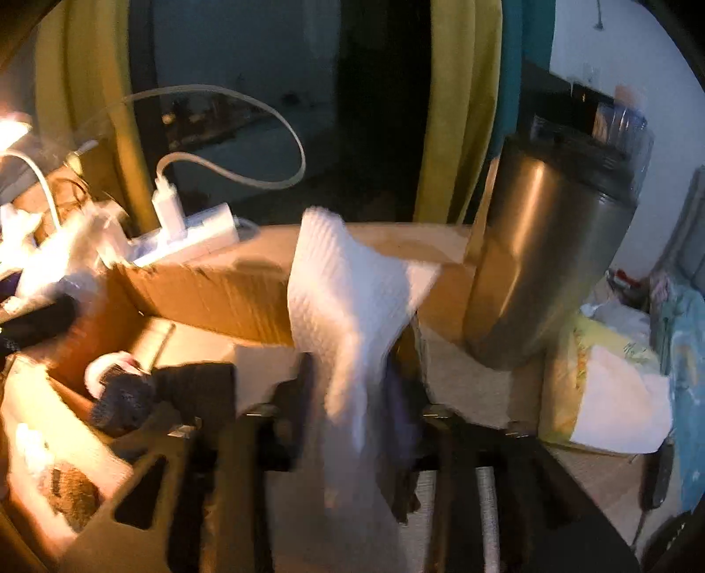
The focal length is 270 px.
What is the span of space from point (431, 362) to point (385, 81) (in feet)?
2.372

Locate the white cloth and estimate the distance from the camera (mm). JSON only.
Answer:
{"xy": [347, 300], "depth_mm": 118}

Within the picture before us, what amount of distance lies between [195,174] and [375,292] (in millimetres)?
625

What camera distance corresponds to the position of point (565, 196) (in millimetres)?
86

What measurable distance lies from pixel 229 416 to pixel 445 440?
0.369 feet

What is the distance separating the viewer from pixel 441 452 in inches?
2.36

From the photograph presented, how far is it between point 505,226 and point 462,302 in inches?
4.66

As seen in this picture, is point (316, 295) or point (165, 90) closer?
point (316, 295)

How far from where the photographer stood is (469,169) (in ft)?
2.149

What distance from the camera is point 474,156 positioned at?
62.9 centimetres

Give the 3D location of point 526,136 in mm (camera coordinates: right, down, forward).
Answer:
(93, -79, 102)

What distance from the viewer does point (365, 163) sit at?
0.733 metres

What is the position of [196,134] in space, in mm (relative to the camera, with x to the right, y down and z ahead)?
(-347, -354, 481)

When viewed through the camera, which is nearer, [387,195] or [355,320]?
[355,320]

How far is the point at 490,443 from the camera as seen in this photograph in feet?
0.203

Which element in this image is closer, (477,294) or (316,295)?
(316,295)

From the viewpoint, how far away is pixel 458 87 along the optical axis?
0.477 metres

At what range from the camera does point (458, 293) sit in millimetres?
242
